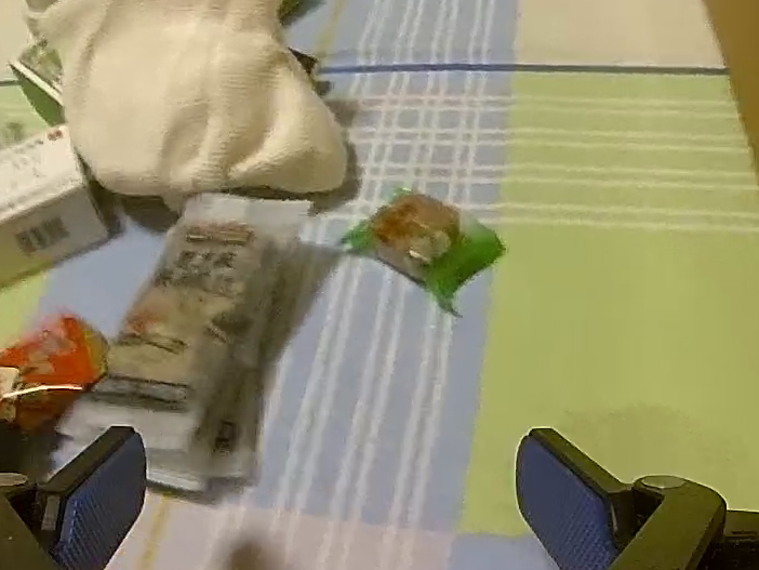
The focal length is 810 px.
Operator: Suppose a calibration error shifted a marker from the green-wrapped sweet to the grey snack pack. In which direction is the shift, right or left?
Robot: Left
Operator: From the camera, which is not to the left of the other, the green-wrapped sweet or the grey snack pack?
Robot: The green-wrapped sweet
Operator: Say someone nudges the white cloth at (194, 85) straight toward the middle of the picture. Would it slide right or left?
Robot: Right
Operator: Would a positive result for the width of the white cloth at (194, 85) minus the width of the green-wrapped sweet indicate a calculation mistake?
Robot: No
